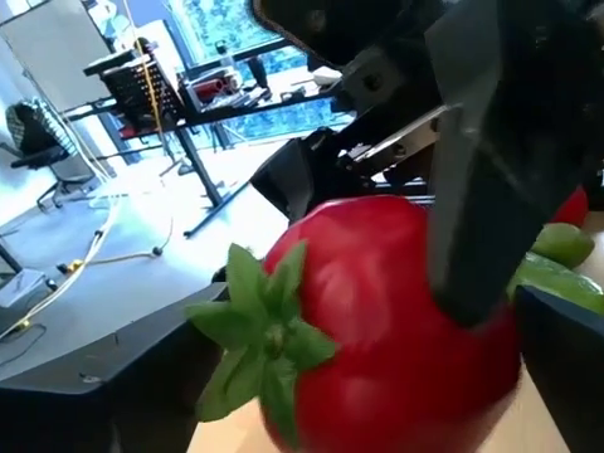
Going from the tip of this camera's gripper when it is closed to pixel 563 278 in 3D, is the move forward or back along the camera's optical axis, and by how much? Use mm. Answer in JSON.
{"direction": "forward", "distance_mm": 223}

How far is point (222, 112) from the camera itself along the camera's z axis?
2.387m

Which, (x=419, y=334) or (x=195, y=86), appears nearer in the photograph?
(x=419, y=334)

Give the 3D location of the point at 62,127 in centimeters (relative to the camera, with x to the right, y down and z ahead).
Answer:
(-240.2, -99.4, 431.2)

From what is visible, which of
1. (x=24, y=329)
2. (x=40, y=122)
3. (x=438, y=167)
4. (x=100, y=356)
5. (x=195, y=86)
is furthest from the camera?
(x=40, y=122)

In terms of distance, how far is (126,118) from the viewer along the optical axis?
2577mm

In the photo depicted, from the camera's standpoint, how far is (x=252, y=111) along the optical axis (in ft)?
7.487

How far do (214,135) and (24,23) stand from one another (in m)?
1.646

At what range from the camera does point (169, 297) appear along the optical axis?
2439 mm

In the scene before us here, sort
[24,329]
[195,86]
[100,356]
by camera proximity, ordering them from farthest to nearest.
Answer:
[24,329]
[195,86]
[100,356]

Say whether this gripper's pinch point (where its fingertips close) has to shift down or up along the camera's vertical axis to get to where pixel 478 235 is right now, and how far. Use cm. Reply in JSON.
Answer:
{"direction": "up", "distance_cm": 1.8}

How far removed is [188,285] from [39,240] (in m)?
2.311

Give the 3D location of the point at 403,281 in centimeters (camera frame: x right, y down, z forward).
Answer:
(2.1, 1.1, 8.1)

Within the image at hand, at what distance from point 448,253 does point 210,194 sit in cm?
343.3

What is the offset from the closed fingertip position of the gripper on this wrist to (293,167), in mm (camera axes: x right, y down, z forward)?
(-23, -44, 64)

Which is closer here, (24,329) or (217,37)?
(24,329)

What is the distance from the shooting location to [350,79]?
16.1 centimetres

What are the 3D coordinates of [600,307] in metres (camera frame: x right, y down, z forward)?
(0.237, 0.065, 0.301)

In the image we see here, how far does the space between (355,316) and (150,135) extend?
269.3 cm

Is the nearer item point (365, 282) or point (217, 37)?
point (365, 282)

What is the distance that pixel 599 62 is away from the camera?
9.5cm

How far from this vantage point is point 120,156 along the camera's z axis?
14.271ft

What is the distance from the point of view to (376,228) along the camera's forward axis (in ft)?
0.291

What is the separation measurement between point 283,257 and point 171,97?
250.1 centimetres

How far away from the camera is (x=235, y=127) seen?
13.211 ft

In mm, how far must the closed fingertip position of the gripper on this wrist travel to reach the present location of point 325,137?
90

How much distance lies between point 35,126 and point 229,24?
2.402m
